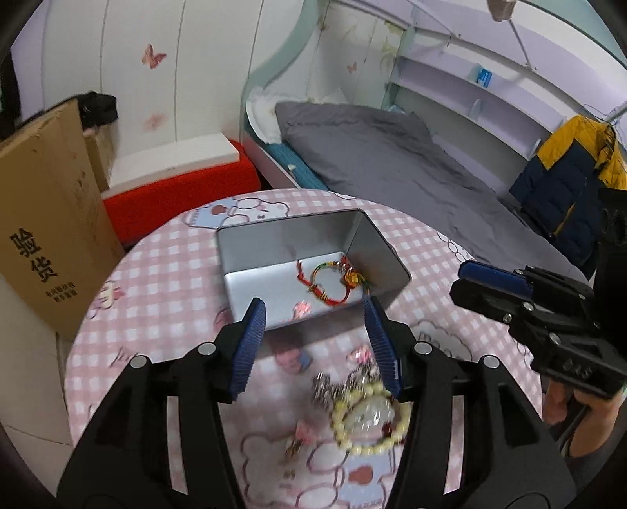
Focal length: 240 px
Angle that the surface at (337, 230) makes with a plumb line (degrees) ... 3
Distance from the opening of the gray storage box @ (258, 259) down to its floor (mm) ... 63
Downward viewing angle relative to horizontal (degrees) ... 48
